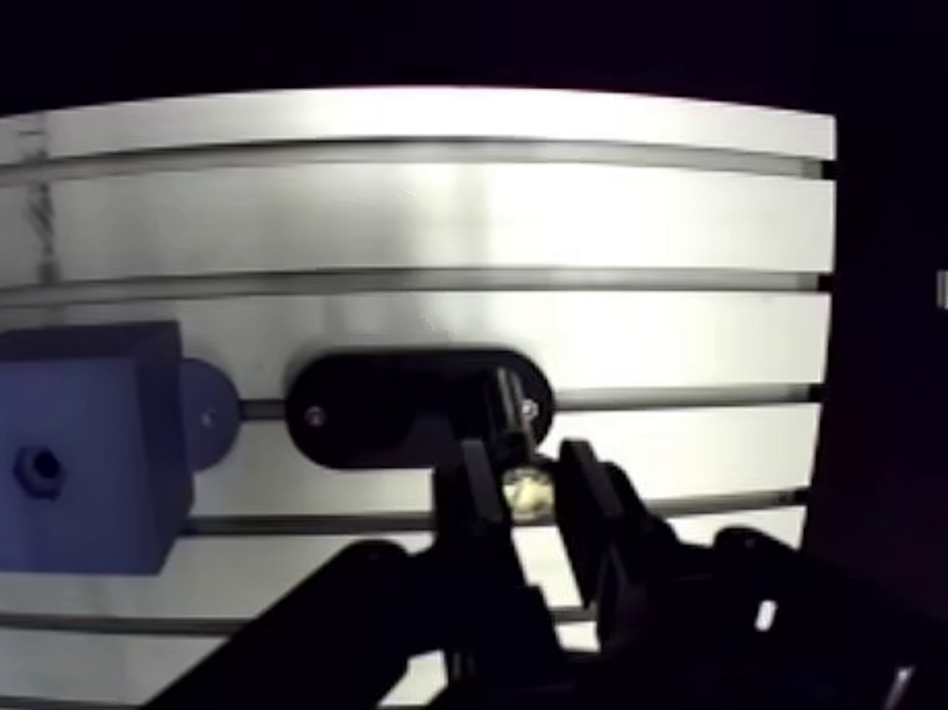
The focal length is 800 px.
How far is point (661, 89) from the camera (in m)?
0.283
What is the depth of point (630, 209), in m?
0.295
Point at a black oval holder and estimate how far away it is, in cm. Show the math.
Position in the image: (383, 405)
Endpoints: (283, 406), (556, 409)
Size in pixels = sqrt((556 - 283)**2 + (409 - 406)**2) = 273 px
True size ~ 10.4 cm
Distance from the camera = focal length * true size / size in pixels = 800 * 10.4 / 273 = 30.5 cm
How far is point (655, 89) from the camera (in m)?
0.283
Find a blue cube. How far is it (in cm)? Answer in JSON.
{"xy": [52, 463], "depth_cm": 25.0}
